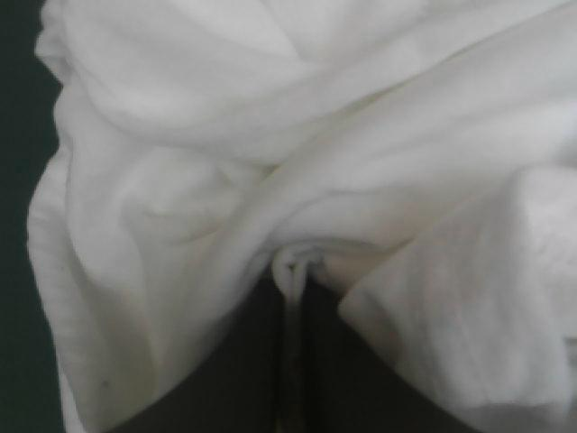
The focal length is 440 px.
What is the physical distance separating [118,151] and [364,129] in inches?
2.39

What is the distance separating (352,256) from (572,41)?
0.194 ft

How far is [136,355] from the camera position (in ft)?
0.377

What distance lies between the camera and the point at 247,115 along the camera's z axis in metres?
0.099

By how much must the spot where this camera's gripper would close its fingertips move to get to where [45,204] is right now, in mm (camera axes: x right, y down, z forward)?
(-68, -30, 1)

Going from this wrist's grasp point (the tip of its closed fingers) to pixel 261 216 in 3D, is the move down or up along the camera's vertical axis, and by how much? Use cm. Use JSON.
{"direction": "up", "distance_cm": 2.8}

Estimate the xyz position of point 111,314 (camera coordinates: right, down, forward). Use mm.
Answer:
(-45, 31, 115)

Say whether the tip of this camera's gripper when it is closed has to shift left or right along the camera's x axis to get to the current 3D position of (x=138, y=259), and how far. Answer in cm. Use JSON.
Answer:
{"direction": "left", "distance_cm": 3.9}

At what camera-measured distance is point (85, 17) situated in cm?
10.4

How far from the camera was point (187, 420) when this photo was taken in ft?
0.199

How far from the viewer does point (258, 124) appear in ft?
0.323

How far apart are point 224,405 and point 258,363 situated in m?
0.014

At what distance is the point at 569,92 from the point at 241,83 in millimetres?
66

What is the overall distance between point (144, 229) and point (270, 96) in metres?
0.046

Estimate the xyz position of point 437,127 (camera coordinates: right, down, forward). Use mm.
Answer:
(30, -14, 89)

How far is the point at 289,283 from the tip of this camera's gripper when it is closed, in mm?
22

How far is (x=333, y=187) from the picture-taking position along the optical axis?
9.4 centimetres

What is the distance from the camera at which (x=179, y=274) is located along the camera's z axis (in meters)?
0.109

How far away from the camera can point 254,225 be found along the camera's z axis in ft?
0.317

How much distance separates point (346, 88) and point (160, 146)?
48 mm

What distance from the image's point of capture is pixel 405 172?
93mm

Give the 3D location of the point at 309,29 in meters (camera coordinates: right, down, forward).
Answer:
(0.005, -0.036, 0.097)
